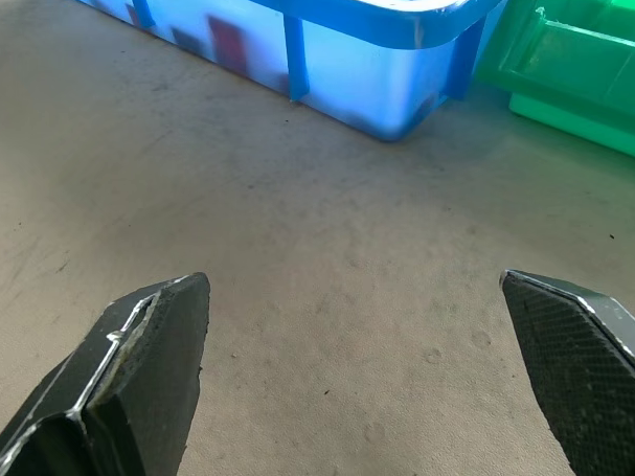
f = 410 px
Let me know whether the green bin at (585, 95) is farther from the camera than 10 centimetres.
yes

